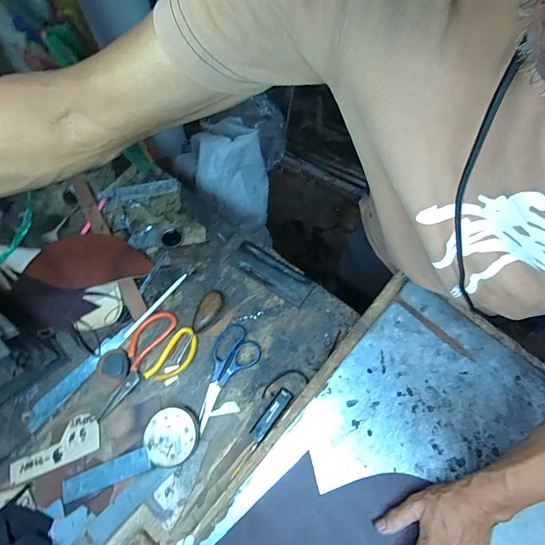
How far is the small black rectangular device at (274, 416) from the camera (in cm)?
48.2
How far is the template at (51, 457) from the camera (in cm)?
47.2
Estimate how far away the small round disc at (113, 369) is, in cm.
50.7
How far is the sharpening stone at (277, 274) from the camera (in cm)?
56.2
